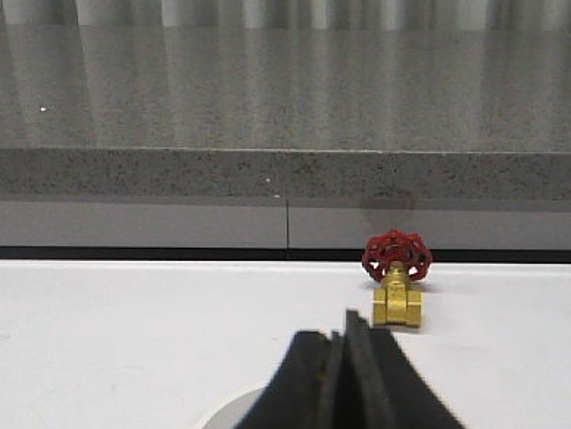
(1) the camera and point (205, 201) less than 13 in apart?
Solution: Nope.
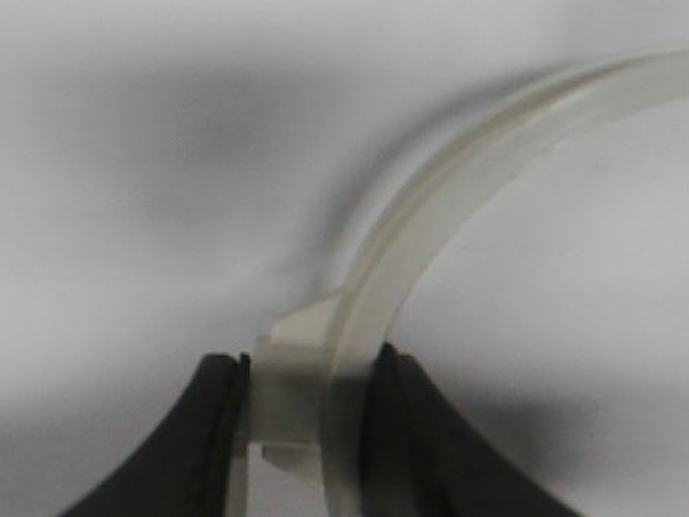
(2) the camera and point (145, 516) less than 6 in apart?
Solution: Yep.
